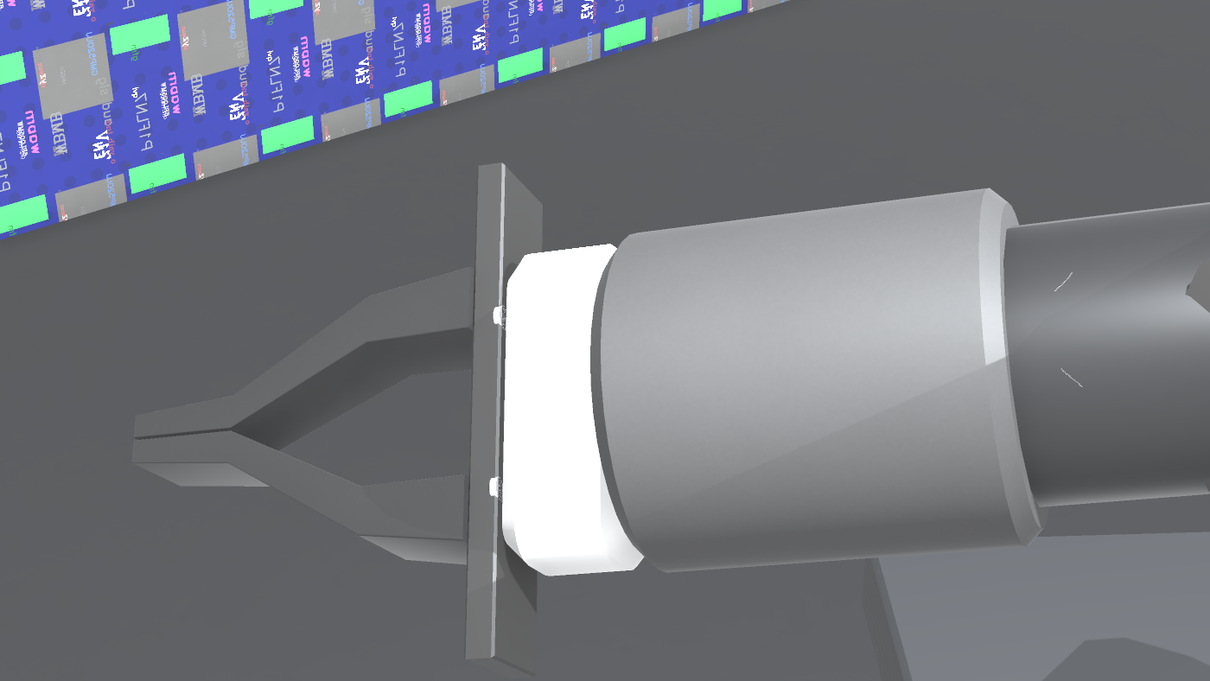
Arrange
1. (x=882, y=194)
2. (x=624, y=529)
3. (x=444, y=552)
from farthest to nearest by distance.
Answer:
(x=882, y=194), (x=444, y=552), (x=624, y=529)

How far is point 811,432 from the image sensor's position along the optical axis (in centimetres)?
33.5

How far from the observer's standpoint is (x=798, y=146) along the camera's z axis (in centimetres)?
262.7

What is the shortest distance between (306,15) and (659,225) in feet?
1.751

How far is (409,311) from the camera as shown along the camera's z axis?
0.387 m

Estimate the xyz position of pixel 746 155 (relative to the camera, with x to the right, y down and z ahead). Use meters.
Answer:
(0.185, -0.242, 2.602)

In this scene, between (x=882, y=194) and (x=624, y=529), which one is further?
(x=882, y=194)

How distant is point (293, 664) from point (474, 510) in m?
1.410

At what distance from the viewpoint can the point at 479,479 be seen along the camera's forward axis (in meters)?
0.371

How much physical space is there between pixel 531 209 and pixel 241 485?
8.3cm

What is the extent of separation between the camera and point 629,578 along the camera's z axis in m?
1.839

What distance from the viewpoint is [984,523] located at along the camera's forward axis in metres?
0.339

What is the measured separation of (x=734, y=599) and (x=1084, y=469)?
149.4cm

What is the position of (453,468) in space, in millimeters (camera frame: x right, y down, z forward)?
(-152, 129, 1989)

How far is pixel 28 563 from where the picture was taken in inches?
73.07

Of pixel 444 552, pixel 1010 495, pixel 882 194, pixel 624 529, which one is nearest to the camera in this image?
pixel 1010 495

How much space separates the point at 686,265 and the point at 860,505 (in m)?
0.052

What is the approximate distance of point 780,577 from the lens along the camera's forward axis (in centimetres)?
184.1

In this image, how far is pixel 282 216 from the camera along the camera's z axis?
96.54 inches

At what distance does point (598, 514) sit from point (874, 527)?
0.051m

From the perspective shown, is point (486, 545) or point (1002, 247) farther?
point (486, 545)

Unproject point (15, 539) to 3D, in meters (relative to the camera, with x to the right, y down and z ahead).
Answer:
(-0.560, 0.189, 1.887)
